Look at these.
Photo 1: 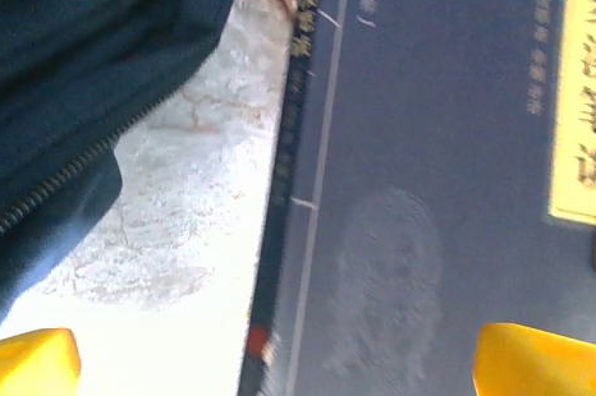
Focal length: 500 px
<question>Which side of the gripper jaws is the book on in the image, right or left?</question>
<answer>right</answer>
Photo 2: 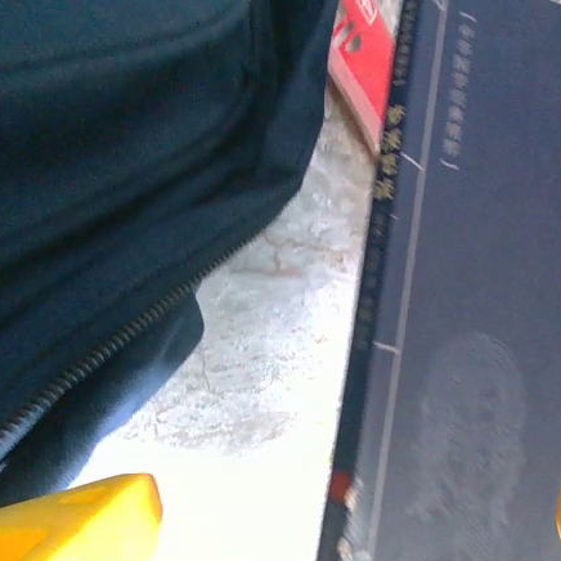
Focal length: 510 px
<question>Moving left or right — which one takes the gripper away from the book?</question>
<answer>left</answer>
